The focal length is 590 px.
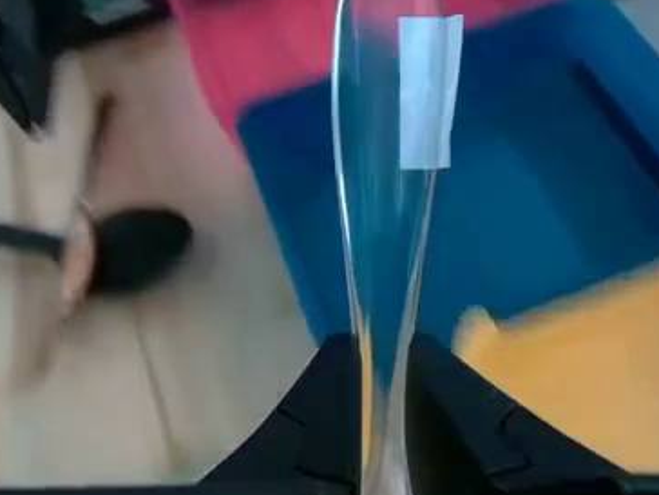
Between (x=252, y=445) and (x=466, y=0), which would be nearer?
(x=252, y=445)

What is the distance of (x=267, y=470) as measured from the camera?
6.1 centimetres

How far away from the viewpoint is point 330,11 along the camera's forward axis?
48.9 centimetres

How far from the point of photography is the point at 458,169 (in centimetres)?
40.3

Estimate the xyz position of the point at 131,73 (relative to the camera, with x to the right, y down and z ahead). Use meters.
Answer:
(-0.161, -0.141, 0.482)

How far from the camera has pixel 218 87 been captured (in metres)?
0.460

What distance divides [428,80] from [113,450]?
31.0cm

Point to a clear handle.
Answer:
(379, 214)

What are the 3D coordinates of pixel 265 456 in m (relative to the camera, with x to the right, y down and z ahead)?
(-0.007, 0.023, 0.064)

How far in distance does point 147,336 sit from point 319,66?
243 millimetres

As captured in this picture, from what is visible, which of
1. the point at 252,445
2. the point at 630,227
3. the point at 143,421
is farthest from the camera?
the point at 630,227

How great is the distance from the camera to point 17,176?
0.441 meters

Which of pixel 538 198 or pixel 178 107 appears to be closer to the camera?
pixel 538 198

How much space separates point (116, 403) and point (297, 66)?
0.281 meters

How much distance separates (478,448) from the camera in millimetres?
64

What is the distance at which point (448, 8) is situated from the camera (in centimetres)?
47.4

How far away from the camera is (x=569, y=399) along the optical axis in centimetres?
31.9

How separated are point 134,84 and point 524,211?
12.43 inches
